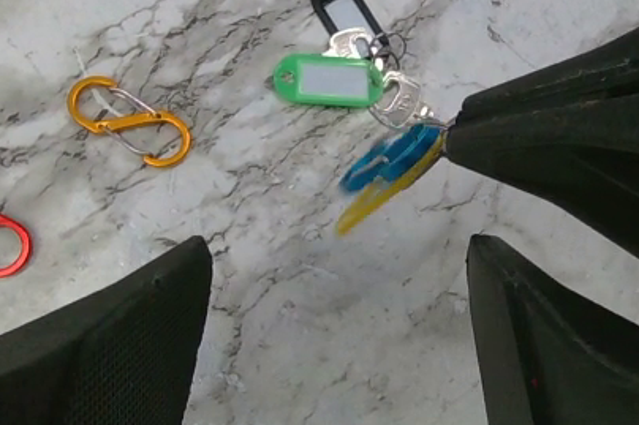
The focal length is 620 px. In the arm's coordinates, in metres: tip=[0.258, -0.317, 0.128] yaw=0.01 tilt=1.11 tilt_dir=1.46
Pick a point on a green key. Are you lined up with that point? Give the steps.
Green key: at (306, 78)
Spot straight below the gripper: (283, 275)
Offset right in the image ≈ 0.007 m
Offset up in the image ≈ 0.085 m
Image right, in the arm's axes = (cos(yaw), sin(yaw)) = (cos(0.01), sin(0.01)) = (1.000, 0.010)
Image up, in the arm's axes = (-sin(yaw), cos(yaw)) = (-0.010, 1.000)
Move = offset right × image right + offset up × image up = 0.007 × (1.000, 0.010) + 0.085 × (-0.010, 1.000) = (0.006, 0.085) m
Goal = tip + move = (0.258, -0.317) + (0.006, 0.085) = (0.264, -0.232) m
Distance to move = √(0.006² + 0.085²) = 0.085 m
Lined up (within 0.02 m)? 0.085 ≥ 0.02, so no
